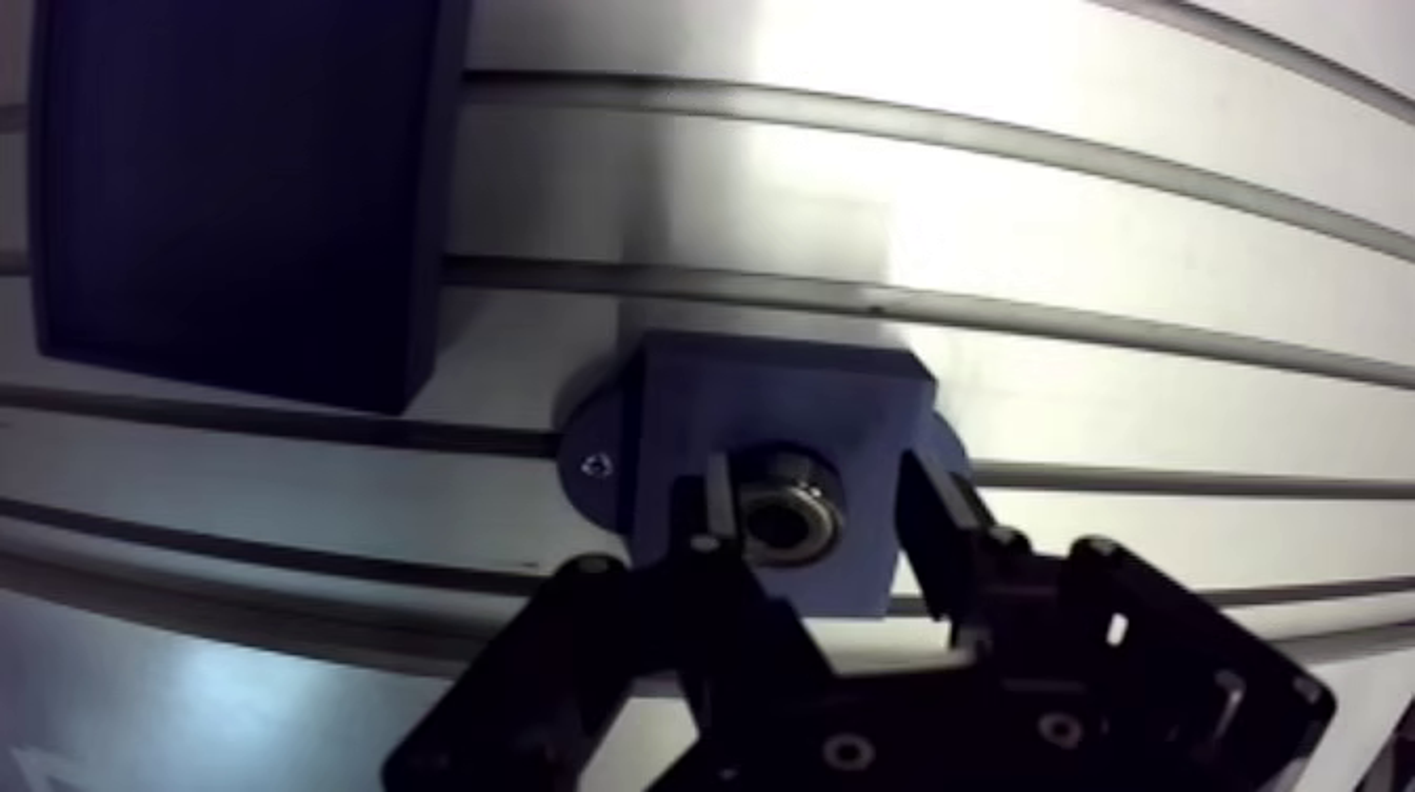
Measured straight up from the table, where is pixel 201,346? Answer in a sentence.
Measured up from the table, pixel 201,346 is at 0.019 m.

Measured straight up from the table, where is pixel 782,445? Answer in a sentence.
Relative to the table, the height of pixel 782,445 is 0.026 m.

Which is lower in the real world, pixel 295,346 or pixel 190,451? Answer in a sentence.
The one that's lower is pixel 190,451.

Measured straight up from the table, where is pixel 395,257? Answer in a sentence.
Measured up from the table, pixel 395,257 is at 0.017 m.

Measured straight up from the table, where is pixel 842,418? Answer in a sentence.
Relative to the table, the height of pixel 842,418 is 0.025 m.

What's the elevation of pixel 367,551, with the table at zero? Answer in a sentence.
Relative to the table, the height of pixel 367,551 is 0.000 m.

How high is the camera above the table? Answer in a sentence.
The camera is 0.210 m above the table.

